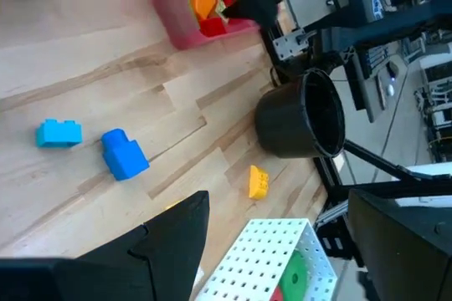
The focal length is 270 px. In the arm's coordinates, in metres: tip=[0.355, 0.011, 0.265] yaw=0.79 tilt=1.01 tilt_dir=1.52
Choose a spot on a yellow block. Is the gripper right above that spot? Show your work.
Yellow block: at (259, 180)
Where the gripper would land: (63, 213)
Error right in the picture ≈ 0.306 m
Error up in the picture ≈ 0.069 m
Picture right, in the arm's axes = (cos(yaw), sin(yaw)) = (cos(0.79), sin(0.79)) = (0.704, 0.710)
Picture up, in the arm's axes = (-sin(yaw), cos(yaw)) = (-0.710, 0.704)
Move = error right * picture right + error up * picture up = 0.306 * (0.704, 0.710) + 0.069 * (-0.710, 0.704) = (0.166, 0.266) m
Target = tip + move = (0.355, 0.011) + (0.166, 0.266) = (0.521, 0.277) m
Length of the move = sqrt(0.166^2 + 0.266^2) = 0.314 m
Lined up (within 0.02 m)? 0.314 >= 0.02, so no
